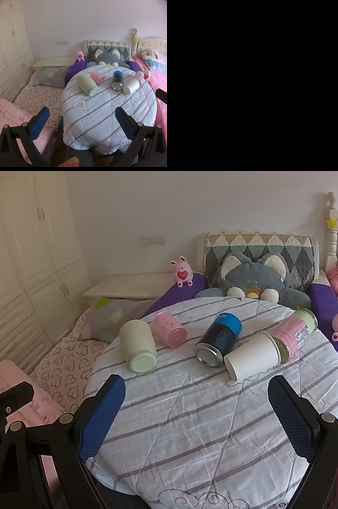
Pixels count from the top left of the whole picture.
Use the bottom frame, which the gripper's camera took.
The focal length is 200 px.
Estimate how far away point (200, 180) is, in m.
1.098
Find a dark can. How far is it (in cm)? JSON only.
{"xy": [219, 340], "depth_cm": 38.3}
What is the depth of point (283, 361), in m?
0.348
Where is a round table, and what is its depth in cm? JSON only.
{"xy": [200, 426], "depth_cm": 29.2}
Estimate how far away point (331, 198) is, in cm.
80.6
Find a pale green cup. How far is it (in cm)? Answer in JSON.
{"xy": [138, 345], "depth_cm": 39.5}
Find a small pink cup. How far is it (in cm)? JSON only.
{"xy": [169, 329], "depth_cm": 44.2}
